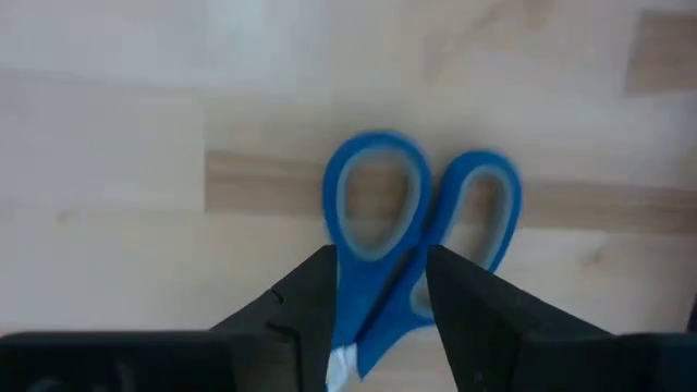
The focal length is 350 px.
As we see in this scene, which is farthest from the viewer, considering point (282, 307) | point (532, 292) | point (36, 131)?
point (532, 292)

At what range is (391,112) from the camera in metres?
0.131

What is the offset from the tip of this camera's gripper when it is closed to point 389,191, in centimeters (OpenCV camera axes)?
(0.5, -2.1, 2.8)

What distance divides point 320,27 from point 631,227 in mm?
151

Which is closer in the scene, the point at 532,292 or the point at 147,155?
the point at 147,155

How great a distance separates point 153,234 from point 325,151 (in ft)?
0.235

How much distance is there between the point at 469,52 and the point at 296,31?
63 mm

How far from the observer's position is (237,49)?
0.122m

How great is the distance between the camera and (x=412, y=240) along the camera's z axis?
13.2 centimetres

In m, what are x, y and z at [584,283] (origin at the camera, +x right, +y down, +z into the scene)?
(0.103, 0.037, 0.154)

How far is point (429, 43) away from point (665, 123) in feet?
0.338

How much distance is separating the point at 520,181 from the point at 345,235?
0.070 metres

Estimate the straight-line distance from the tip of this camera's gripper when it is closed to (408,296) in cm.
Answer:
3.4

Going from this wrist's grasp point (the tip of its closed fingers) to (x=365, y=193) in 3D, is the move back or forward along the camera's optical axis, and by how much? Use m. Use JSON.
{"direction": "forward", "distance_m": 0.027}

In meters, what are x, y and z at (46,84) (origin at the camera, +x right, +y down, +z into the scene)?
(-0.103, -0.039, 0.118)

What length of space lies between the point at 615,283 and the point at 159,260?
192 millimetres

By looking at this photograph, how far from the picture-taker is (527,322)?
6.1 centimetres

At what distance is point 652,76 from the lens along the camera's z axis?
0.448ft

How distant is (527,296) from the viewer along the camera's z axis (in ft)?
0.236

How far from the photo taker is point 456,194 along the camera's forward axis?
0.130 m

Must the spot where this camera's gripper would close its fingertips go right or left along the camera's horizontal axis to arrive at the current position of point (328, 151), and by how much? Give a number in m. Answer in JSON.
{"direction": "left", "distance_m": 0.019}

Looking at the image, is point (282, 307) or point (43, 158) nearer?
point (282, 307)

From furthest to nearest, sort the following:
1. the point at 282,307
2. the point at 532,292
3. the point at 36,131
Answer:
the point at 532,292 > the point at 36,131 > the point at 282,307

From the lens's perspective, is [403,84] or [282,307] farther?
[403,84]

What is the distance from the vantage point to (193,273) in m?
0.137

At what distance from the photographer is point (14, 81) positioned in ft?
0.385

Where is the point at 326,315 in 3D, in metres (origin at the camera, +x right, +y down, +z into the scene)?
(-0.006, 0.028, 0.084)
